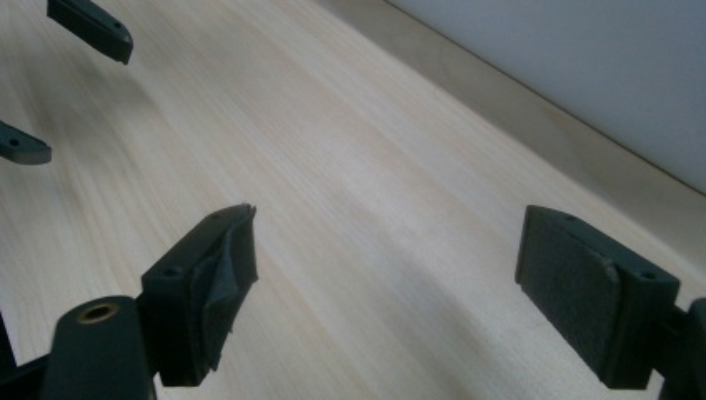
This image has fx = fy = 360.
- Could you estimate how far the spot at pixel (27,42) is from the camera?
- 10.0 inches
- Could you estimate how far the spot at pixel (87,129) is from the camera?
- 8.3 inches
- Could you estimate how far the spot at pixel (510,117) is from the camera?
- 7.2 inches
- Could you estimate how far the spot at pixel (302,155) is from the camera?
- 7.3 inches
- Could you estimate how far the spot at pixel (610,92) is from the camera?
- 6.0 inches
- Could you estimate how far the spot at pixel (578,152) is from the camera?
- 6.7 inches
